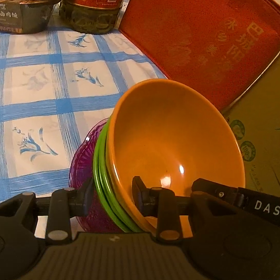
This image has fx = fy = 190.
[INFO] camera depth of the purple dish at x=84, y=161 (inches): 7.8
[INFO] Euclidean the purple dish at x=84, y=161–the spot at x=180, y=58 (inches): 11.2
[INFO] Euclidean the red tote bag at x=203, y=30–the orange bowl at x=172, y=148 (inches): 9.2
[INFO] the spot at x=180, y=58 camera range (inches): 14.0
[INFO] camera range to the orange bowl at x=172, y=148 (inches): 8.2
